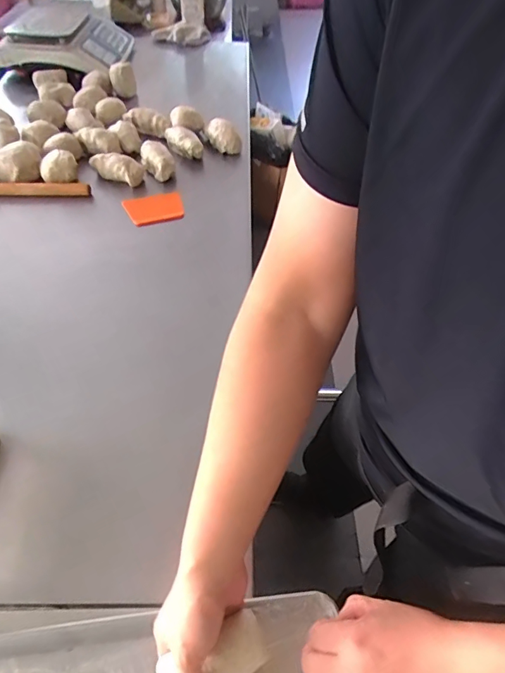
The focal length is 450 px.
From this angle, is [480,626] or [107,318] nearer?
[480,626]

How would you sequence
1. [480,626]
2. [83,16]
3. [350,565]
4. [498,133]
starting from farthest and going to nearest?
[83,16] → [350,565] → [480,626] → [498,133]

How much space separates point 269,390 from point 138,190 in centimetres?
85.7

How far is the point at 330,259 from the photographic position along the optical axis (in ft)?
1.075

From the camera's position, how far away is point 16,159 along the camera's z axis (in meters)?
1.025

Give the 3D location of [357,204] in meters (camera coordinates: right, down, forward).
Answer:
(0.067, -0.084, 0.289)

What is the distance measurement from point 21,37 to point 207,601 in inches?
67.56

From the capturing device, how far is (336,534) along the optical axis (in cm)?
138.6

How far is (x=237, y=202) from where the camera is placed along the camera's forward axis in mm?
1032

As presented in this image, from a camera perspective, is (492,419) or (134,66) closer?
(492,419)

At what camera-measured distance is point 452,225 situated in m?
0.236

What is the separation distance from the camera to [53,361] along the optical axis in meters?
0.796

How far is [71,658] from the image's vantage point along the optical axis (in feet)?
1.547

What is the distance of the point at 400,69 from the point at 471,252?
9.8 cm

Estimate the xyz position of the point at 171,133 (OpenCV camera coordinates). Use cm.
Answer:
(-21.1, -52.3, 116.8)

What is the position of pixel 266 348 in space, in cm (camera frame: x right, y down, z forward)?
(1.1, 1.0, 36.5)

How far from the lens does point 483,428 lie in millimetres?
270

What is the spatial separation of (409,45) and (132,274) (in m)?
0.765

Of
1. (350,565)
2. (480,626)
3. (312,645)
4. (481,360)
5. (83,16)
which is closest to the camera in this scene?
(481,360)

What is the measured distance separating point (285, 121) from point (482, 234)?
7.347ft

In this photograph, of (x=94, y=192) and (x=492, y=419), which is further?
(x=94, y=192)

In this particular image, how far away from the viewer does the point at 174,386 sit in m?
0.755

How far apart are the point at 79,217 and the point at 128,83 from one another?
65.0 cm
